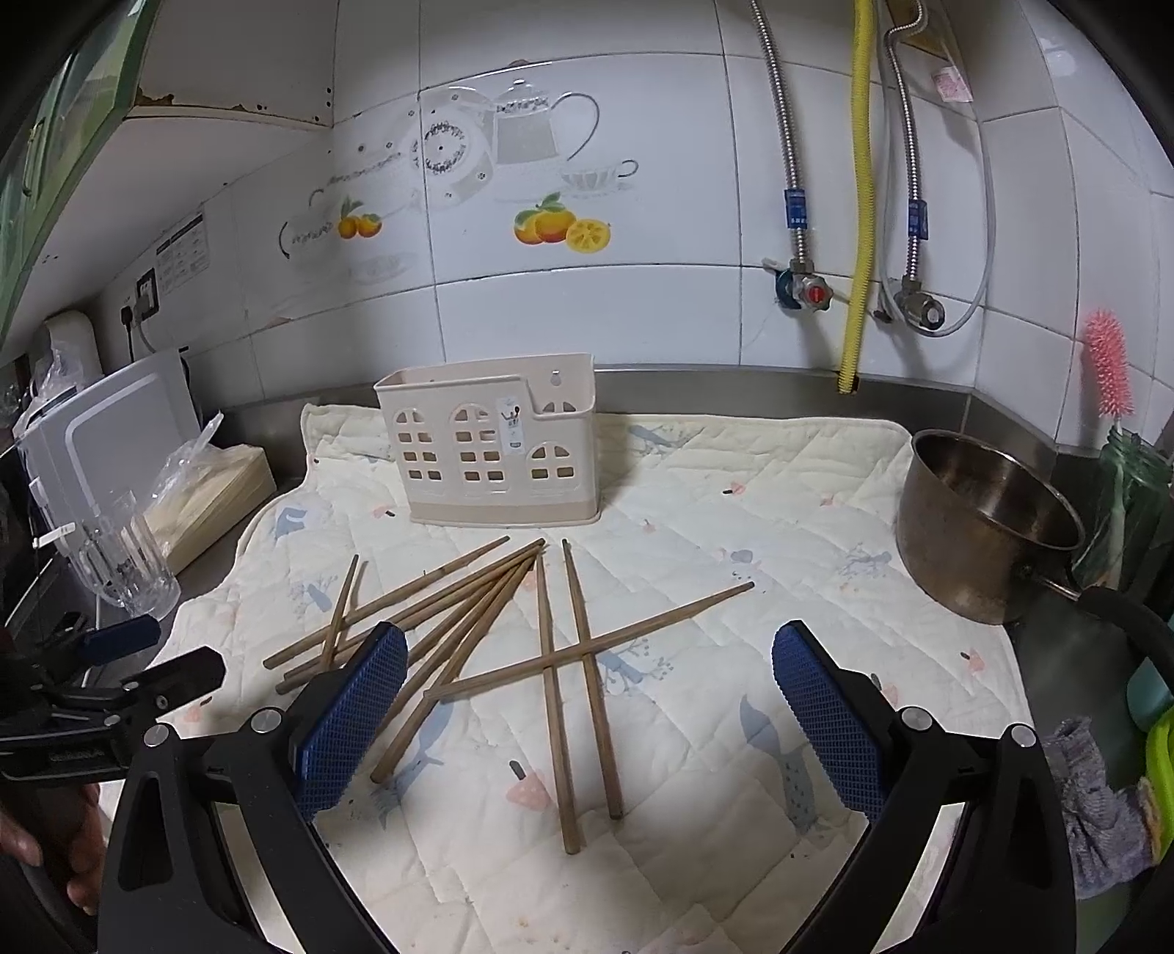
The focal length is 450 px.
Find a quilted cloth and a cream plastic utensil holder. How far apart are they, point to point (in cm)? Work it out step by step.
Quilted cloth: pixel (735, 833), depth ~ 16.4 cm
Cream plastic utensil holder: pixel (495, 442), depth ~ 37.3 cm
Offset in the image plane ~ 25.5 cm
Depth offset = 37.3 - 16.4 = 20.9 cm
Straight-line distance = sqrt(offset in the image plane**2 + depth offset**2) = sqrt(25.5**2 + 20.9**2) = 33.0 cm
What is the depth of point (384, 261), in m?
0.438
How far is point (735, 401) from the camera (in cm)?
44.7
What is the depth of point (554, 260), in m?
0.423
